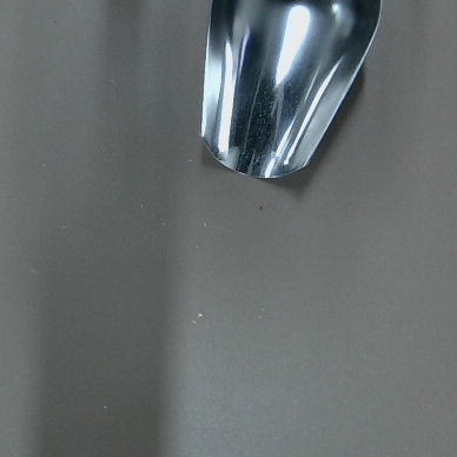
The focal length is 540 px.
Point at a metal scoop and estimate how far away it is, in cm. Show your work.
Location: (295, 14)
Edge pixels: (207, 52), (360, 65)
Span in pixels = √((360 - 207)² + (65 - 52)²) = 154 px
Physical span ≈ 9.1 cm
Distance from the camera = focal length · physical span / span in pixels = 540 · 9.1 / 154 = 31.9 cm
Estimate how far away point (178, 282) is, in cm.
35.8
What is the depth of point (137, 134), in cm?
36.2
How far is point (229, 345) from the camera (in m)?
0.354
